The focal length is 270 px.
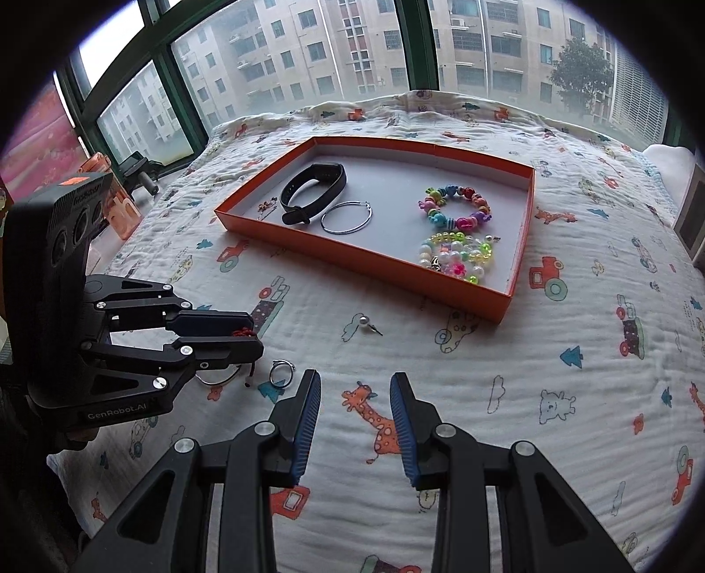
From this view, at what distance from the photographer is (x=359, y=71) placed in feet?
1.298

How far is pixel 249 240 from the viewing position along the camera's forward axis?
0.869ft

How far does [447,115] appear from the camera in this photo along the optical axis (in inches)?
14.64

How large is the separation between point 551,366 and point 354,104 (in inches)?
21.46

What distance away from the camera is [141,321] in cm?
13.7

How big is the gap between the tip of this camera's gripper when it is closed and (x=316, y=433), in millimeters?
43

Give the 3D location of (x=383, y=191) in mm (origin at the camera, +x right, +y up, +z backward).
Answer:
(31, 119, -267)

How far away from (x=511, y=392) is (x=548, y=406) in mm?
27

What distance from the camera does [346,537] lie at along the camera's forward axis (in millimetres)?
100

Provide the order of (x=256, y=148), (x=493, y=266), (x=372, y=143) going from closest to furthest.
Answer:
(x=493, y=266), (x=372, y=143), (x=256, y=148)

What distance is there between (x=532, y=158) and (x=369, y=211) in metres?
0.263

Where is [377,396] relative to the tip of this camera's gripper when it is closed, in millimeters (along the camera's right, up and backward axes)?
(12, -15, -18)

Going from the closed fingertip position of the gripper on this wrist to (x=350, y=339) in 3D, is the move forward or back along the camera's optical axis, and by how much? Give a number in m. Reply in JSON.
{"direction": "forward", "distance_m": 0.044}

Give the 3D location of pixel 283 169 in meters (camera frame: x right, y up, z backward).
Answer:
(-0.095, 0.183, -0.325)

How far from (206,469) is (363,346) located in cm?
12.0

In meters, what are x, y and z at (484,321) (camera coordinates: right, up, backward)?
(0.085, -0.010, -0.161)

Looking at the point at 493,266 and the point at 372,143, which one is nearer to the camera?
the point at 493,266

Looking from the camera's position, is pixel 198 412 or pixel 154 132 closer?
pixel 198 412

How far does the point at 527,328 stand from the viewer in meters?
0.151

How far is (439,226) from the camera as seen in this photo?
21.8 centimetres

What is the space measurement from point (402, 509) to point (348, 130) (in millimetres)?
508

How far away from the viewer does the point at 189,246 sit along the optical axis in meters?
0.292

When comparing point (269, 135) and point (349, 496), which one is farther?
point (269, 135)

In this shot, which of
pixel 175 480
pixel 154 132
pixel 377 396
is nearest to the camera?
pixel 175 480

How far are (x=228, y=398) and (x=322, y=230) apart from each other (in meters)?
0.166

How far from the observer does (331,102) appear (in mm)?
435

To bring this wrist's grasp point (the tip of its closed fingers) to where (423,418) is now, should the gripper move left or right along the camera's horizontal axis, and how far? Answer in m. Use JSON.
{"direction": "right", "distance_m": 0.023}
